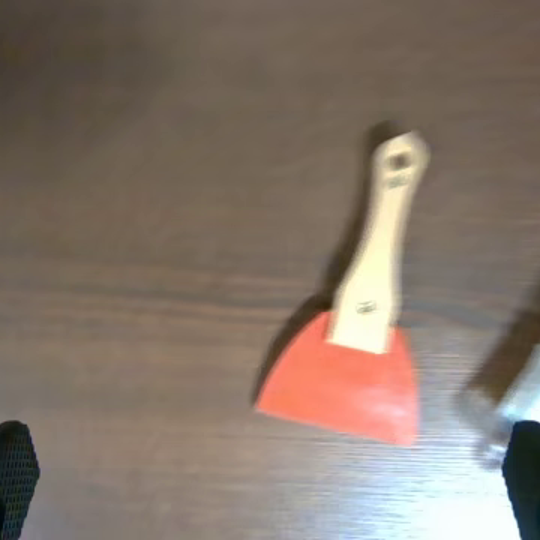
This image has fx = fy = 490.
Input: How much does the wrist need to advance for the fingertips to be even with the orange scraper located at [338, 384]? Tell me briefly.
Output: Around 16.7 cm forward.
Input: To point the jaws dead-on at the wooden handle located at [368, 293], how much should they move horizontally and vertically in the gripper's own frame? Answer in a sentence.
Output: It's 6.1 cm right and 6.1 cm down in the gripper's frame.
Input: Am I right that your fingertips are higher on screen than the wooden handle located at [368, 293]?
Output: No.
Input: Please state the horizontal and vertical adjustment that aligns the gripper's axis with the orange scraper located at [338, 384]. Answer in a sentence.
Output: You'd move 4.4 cm right and 11.4 cm down.
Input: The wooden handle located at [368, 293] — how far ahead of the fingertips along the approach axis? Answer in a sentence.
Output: That'd be 18.3 cm.
